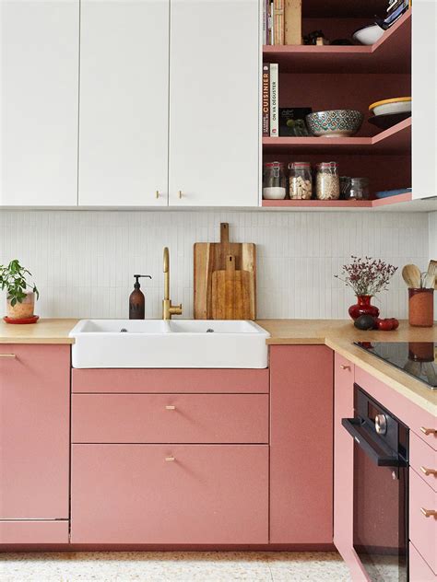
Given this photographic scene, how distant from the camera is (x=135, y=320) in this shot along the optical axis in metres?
2.87

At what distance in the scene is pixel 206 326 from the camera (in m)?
2.87

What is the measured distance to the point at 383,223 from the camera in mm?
3062

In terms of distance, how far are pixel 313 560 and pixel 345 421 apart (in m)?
0.76

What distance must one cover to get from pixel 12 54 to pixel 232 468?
6.30ft

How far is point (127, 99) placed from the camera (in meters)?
2.66

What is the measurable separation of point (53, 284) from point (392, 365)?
181 cm

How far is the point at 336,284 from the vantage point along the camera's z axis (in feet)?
10.0

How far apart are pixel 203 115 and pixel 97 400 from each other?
1251mm

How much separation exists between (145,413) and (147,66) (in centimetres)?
144

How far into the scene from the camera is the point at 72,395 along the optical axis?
2400 millimetres

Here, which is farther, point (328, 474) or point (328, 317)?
point (328, 317)

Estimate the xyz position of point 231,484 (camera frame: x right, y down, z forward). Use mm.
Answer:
(51, 741, 2412)

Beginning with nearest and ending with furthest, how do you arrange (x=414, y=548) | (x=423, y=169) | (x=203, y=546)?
(x=414, y=548), (x=423, y=169), (x=203, y=546)

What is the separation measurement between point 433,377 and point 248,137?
146 centimetres

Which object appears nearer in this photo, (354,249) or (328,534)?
(328,534)

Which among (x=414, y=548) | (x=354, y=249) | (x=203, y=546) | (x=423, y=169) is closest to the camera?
(x=414, y=548)

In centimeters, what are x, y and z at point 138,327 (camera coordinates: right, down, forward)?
(-36, 16, 285)

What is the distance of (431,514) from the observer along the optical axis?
1.38 m

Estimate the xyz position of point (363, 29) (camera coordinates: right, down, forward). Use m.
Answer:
(0.62, -1.12, 2.71)

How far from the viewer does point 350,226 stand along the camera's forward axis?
306 cm

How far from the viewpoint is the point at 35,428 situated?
7.90 feet

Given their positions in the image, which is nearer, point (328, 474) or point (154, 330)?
point (328, 474)
